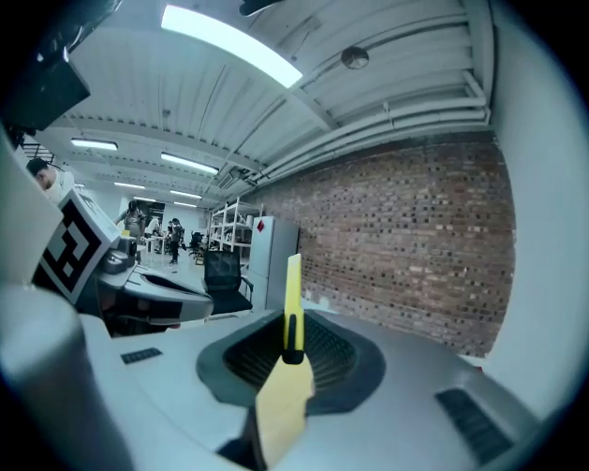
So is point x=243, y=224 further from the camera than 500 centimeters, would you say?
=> No
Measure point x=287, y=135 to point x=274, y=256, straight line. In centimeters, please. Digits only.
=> 185.8
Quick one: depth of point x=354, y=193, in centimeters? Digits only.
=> 162.0
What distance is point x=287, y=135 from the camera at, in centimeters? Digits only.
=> 195.8
